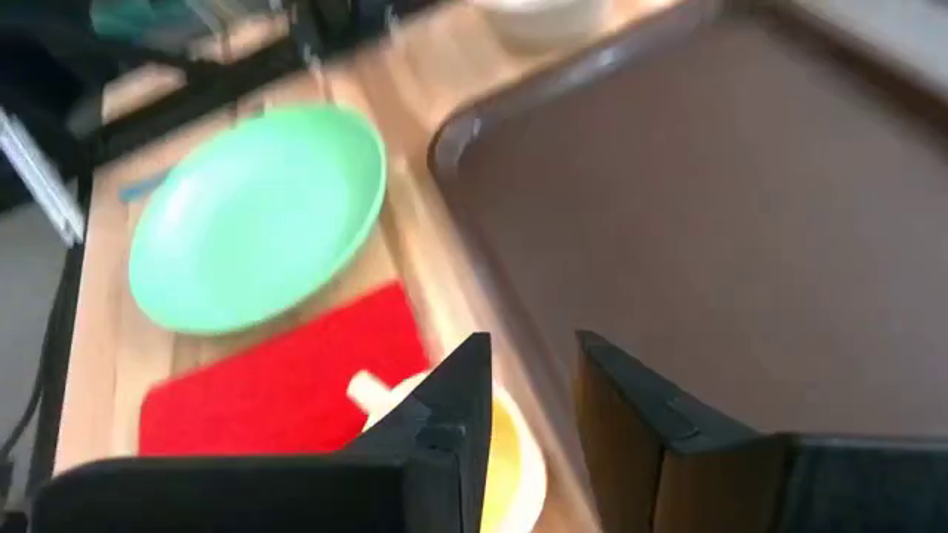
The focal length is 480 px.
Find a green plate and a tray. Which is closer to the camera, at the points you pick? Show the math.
Green plate: pixel (261, 212), depth ≈ 47.6 cm
Tray: pixel (692, 187), depth ≈ 36.8 cm
Comparison: 36.8 < 47.6
Closer: tray
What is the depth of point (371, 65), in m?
0.563
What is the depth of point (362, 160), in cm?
45.0
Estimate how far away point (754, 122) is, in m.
0.384
